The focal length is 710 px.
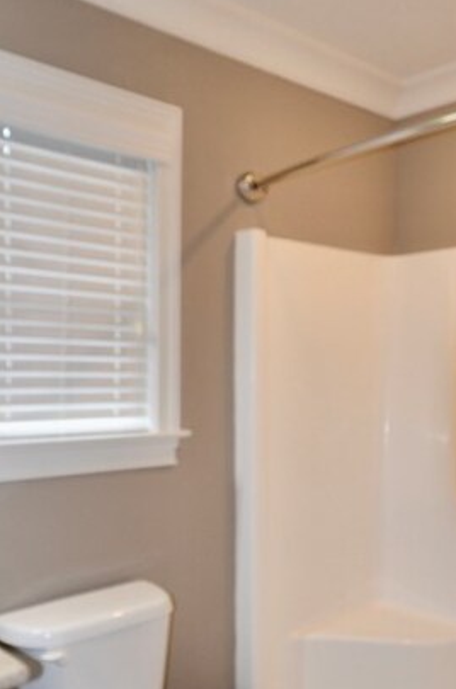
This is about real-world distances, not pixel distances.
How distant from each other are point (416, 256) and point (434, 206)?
0.22 meters

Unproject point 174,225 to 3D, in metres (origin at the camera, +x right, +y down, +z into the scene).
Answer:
(-0.16, -0.33, 2.10)

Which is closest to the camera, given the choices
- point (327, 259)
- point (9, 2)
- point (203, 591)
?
point (9, 2)

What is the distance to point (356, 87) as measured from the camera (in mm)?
2698

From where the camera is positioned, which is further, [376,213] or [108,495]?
[376,213]

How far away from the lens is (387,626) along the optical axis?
2451 mm

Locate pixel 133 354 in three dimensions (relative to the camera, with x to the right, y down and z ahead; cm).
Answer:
(-27, 4, 201)

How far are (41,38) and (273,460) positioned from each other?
1.37 metres

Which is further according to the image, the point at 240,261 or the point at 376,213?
the point at 376,213

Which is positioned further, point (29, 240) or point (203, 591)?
point (203, 591)

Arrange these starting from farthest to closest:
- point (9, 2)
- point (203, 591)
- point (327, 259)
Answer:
point (327, 259) > point (203, 591) > point (9, 2)

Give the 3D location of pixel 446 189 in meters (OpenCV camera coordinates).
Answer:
(0.79, -0.54, 2.81)

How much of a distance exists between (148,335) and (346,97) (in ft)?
4.01

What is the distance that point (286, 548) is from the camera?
2341 mm

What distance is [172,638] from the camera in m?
2.04

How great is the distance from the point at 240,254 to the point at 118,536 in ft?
3.06

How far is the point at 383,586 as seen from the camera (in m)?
2.70

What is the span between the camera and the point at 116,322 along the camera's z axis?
6.45ft

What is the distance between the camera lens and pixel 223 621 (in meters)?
2.19

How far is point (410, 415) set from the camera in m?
2.73

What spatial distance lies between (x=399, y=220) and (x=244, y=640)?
67.4 inches

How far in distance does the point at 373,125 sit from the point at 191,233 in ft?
3.44

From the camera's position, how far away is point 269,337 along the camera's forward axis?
7.60 feet
